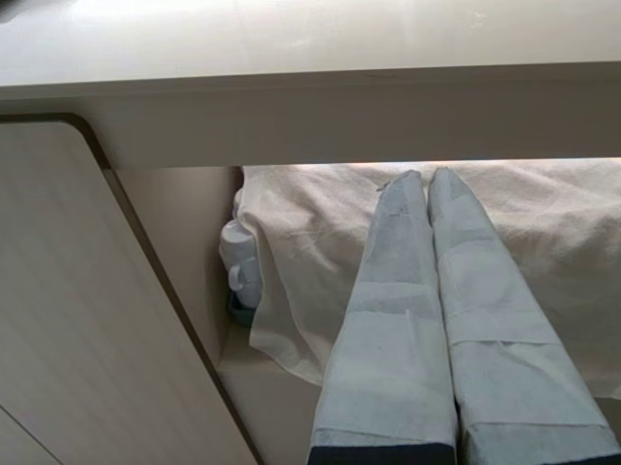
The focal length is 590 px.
### Note to self: check how much farther pixel (279,177) is from the camera than pixel (96,180).
A: 254 millimetres
B: 142 millimetres
A

### I'm trying to tell which is farther from the camera, pixel (225,376) or pixel (457,124).
A: pixel (457,124)
B: pixel (225,376)
B

### Give the 3D distance separating pixel (2,327) and pixel (264,131).
A: 538 millimetres
B: 358 millimetres
A

